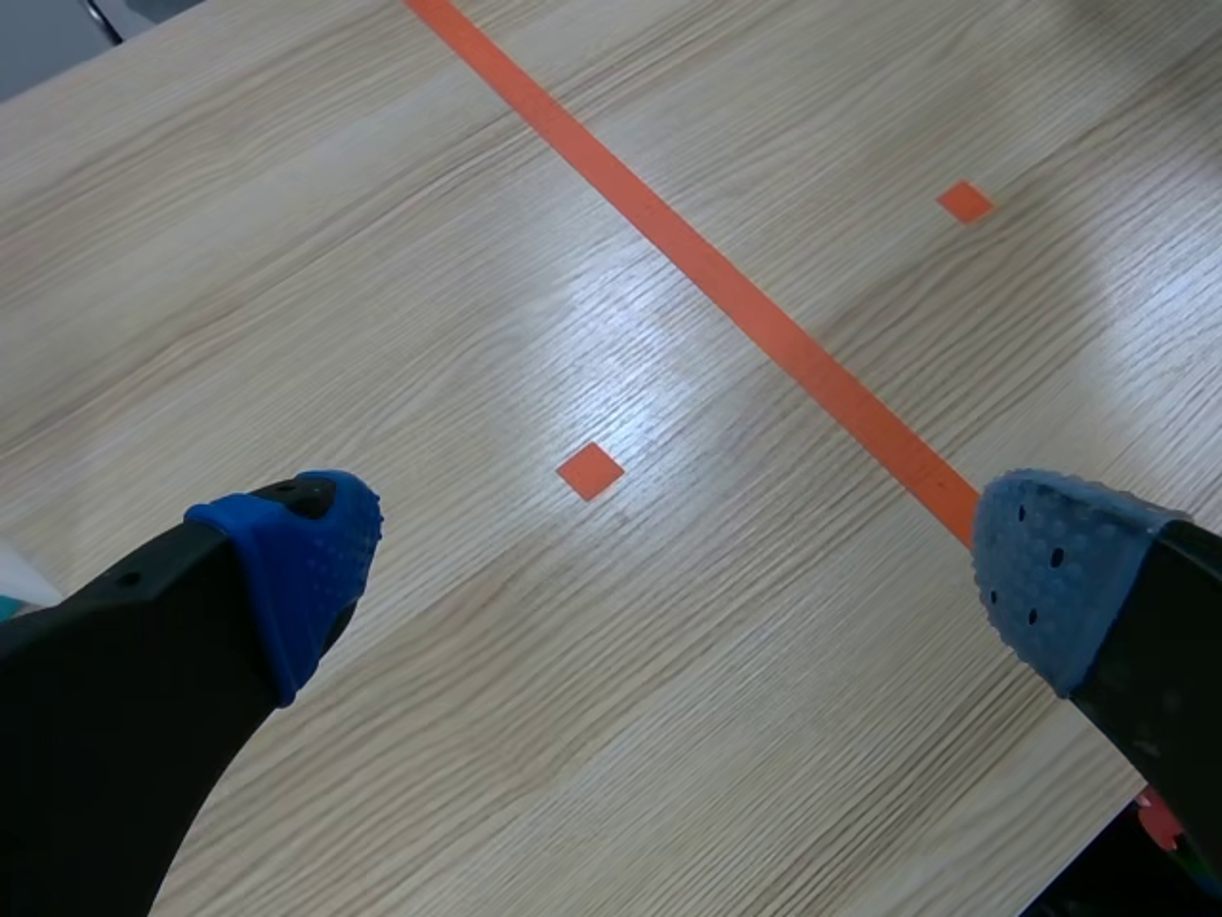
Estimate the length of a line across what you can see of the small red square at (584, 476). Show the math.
Real size: about 1.9 cm
Opposite edges: (573, 488), (606, 455)
Apparent size = sqrt((606 - 573)^2 + (488 - 455)^2) = 47 px
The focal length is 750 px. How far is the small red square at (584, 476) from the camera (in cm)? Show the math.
Depth = focal length * real size / apparent size = 750 * 1.9 / 47 = 30.3 cm
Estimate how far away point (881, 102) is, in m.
0.375
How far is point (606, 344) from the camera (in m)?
0.330
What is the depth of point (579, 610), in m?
0.284
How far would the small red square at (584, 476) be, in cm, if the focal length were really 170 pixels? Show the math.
Depth = focal length * real size / apparent size = 170 * 1.9 / 47 = 6.9 cm
